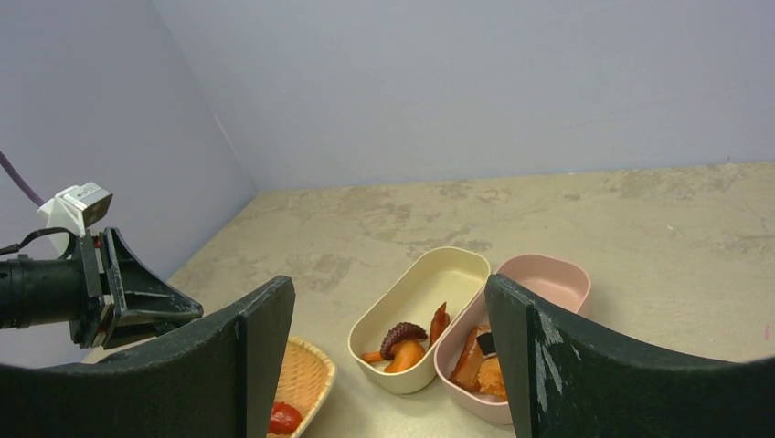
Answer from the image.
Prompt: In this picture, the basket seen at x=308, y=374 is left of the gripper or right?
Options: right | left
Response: left

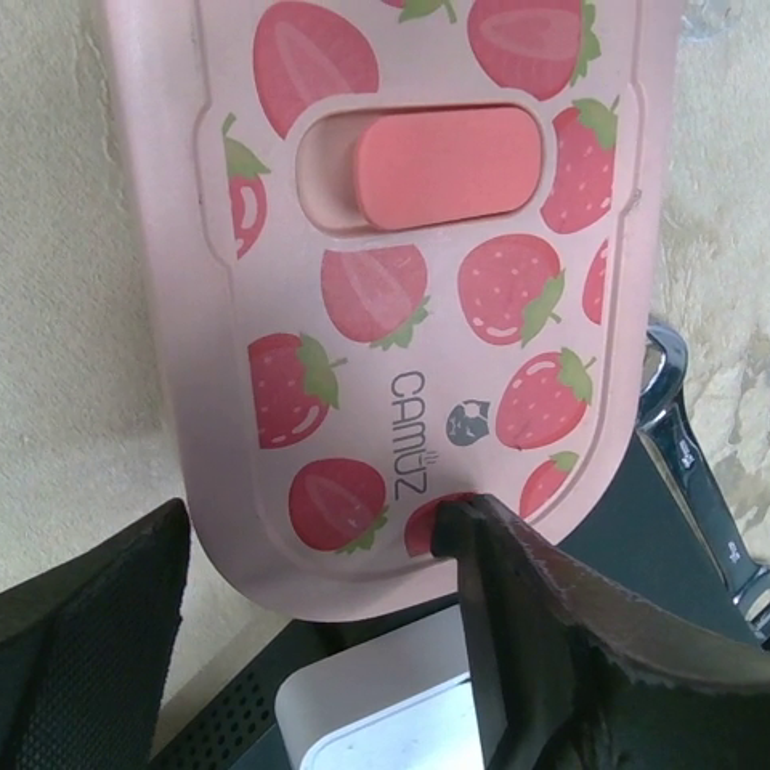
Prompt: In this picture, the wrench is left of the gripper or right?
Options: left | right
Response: right

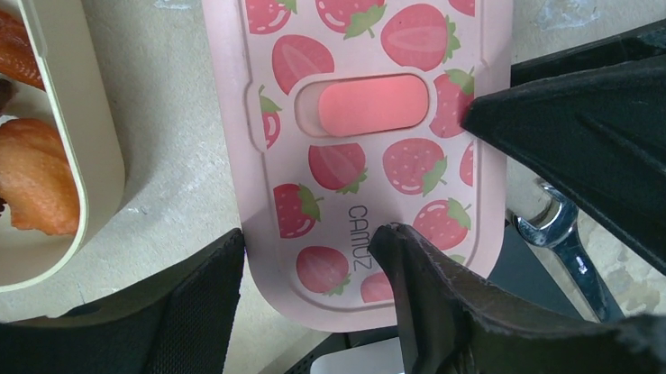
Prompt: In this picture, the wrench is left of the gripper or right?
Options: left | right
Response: right

